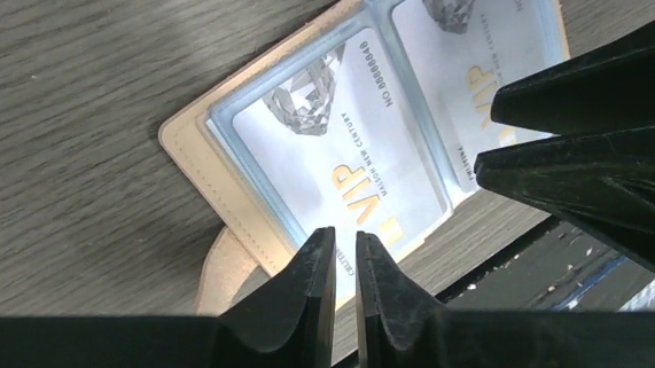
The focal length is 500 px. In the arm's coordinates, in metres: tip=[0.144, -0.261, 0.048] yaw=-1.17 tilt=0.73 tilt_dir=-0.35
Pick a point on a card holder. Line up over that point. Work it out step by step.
Card holder: pixel (336, 138)
Going straight down, the gripper lands at: (299, 207)
Gap right in the picture ≈ 0.013 m
Gap up in the picture ≈ 0.024 m
Picture right, in the arm's axes = (cos(yaw), sin(yaw)) = (cos(-1.17), sin(-1.17)) = (0.390, -0.921)
Picture up, in the arm's axes = (-sin(yaw), cos(yaw)) = (0.921, 0.390)
Move = gap right * picture right + gap up * picture up = 0.013 * (0.390, -0.921) + 0.024 * (0.921, 0.390) = (0.027, -0.003) m
Target = tip + move = (0.144, -0.261) + (0.027, -0.003) = (0.171, -0.264) m
Distance to move = sqrt(0.027^2 + (-0.003)^2) = 0.027 m
Lined up to begin with (within 0.02 m)? 0.027 >= 0.02, so no
